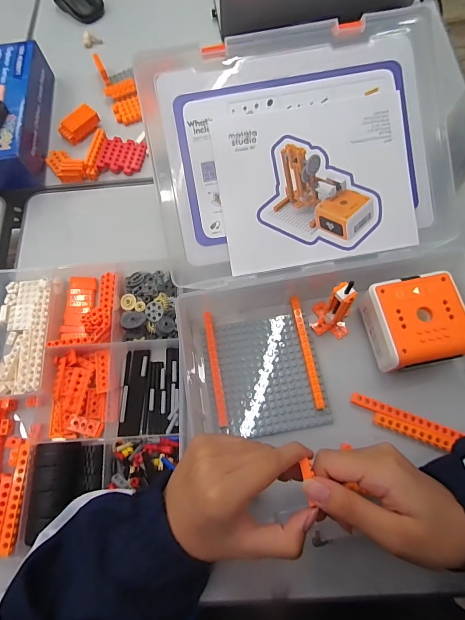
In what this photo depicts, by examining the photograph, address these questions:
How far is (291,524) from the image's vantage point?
243 millimetres

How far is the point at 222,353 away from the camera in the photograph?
1.348 feet

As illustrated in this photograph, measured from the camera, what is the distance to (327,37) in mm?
365

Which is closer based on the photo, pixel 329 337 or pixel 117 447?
pixel 117 447

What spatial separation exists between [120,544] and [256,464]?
12.5 cm

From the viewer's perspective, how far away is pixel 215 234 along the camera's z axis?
1.231 ft

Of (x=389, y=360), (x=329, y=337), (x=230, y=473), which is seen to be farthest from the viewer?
(x=329, y=337)

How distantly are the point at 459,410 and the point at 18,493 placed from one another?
45.2 centimetres

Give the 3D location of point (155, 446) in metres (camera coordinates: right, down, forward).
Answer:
(-0.076, 0.135, 0.354)

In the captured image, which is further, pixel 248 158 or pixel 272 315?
pixel 272 315

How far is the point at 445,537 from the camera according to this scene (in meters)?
0.225

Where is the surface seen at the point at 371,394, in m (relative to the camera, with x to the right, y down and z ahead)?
(0.153, 0.093, 0.394)

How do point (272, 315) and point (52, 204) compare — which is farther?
point (52, 204)

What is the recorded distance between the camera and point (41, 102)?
20.59 inches

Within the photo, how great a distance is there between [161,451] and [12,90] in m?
0.516

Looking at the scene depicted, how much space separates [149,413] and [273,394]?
13.6 cm

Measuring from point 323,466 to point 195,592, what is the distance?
0.478 feet

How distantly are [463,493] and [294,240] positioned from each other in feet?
0.839

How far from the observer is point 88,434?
0.379 m

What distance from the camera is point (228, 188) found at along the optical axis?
14.59 inches

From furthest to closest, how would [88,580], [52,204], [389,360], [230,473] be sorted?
[52,204], [389,360], [88,580], [230,473]

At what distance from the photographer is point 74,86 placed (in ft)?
1.889

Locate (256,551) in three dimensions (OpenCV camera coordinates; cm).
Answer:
(1.6, 15.9, 23.5)
